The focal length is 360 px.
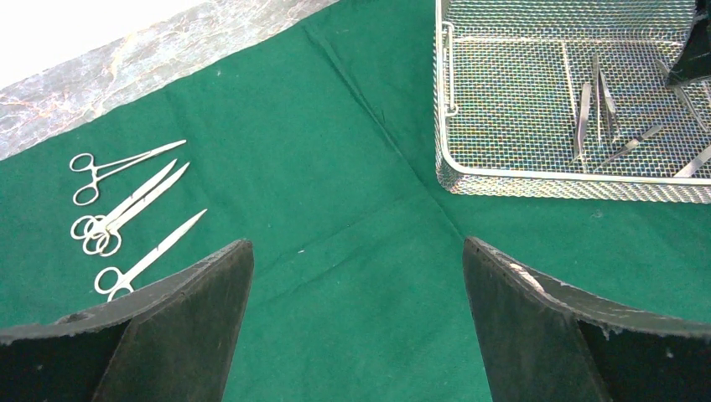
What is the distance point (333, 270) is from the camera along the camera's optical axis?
370 mm

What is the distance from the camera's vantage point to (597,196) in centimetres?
37.4

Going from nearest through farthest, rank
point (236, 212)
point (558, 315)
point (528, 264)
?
point (558, 315) → point (528, 264) → point (236, 212)

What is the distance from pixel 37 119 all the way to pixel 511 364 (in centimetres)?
59.7

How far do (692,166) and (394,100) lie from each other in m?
0.333

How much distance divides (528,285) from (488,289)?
0.083 feet

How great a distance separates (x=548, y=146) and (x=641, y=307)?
0.186m

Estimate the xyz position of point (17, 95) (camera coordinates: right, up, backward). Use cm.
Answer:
(-45.3, 14.0, -47.3)

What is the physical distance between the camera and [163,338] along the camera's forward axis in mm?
81

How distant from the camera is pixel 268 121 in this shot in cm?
43.7

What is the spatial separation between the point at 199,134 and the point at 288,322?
9.78 inches

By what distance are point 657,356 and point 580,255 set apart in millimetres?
361

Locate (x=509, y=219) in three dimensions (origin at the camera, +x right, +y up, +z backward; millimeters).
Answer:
(156, -18, -380)

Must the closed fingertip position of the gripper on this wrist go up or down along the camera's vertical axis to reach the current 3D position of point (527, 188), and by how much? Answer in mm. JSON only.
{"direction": "up", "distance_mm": 33}

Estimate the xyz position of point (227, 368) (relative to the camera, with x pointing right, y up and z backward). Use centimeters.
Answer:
(-4.5, -5.6, -12.1)

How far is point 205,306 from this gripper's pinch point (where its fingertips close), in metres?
0.064

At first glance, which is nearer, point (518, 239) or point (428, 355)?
point (428, 355)

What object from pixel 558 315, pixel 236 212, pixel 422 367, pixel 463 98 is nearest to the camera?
pixel 558 315

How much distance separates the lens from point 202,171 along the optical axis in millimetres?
417

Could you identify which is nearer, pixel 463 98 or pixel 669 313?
pixel 669 313

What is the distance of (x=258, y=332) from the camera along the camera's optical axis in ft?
1.154

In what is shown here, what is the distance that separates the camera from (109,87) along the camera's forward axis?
47.0 centimetres

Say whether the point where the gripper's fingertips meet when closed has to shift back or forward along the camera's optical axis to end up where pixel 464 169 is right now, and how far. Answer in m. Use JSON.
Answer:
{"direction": "forward", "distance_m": 0.183}

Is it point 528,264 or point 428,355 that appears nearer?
point 428,355

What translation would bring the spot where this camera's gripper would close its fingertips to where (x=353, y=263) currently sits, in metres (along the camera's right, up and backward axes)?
(-0.006, -0.044, -0.222)

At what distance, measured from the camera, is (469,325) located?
1.131ft

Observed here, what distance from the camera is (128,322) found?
0.070 metres
